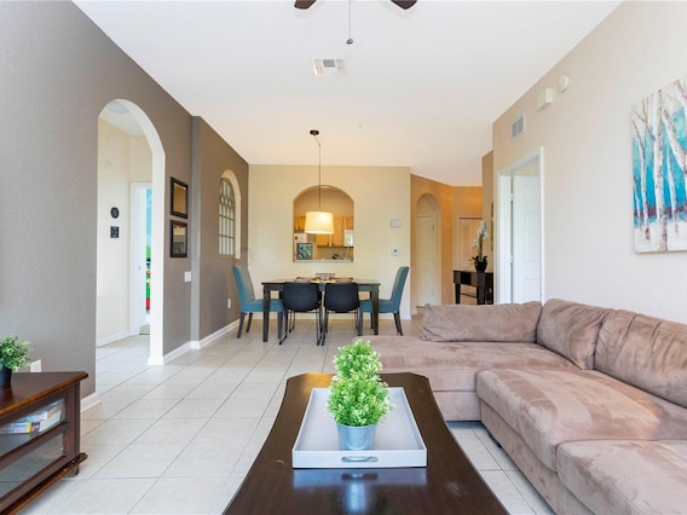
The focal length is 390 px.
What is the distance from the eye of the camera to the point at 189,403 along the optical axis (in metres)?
2.86

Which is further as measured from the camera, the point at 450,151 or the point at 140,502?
the point at 450,151

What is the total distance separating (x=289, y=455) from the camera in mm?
1209

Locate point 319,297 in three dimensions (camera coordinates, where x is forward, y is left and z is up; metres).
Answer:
(5.11, 0.30, -0.53)

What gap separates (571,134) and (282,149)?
3.96 meters

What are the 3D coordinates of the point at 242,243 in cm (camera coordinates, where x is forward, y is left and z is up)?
(654, 168, 23)

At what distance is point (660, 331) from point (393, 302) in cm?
356

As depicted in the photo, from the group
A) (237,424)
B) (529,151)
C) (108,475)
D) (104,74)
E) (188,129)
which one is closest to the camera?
(108,475)

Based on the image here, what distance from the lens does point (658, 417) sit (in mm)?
1462

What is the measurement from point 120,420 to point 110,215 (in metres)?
3.22

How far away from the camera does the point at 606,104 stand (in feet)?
8.35

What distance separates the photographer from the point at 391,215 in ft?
22.0

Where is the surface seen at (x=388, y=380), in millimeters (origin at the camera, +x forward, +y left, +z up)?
(1959, -232, -623)

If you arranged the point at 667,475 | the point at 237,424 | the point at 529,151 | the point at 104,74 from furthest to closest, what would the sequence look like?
the point at 529,151
the point at 104,74
the point at 237,424
the point at 667,475

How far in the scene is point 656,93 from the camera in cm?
210

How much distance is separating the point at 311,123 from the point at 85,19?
95.2 inches

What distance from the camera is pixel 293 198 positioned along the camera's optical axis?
6737 millimetres

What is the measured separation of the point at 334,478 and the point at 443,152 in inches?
218

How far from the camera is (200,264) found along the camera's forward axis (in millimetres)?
4609

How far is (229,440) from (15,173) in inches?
72.8

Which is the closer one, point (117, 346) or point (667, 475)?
point (667, 475)

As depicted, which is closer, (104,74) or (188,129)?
(104,74)

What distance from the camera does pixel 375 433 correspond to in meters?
1.30
